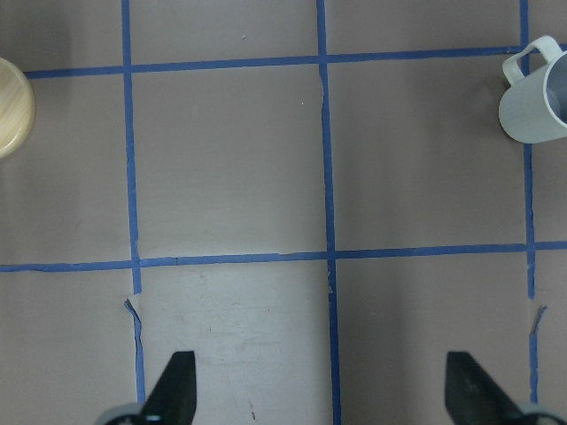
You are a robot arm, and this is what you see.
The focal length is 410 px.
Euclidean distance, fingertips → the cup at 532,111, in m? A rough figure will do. 0.39 meters
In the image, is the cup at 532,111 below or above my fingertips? above
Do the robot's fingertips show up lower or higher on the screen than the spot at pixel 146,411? higher
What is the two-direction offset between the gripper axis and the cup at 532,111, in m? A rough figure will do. 0.24 meters to the right, 0.13 meters up
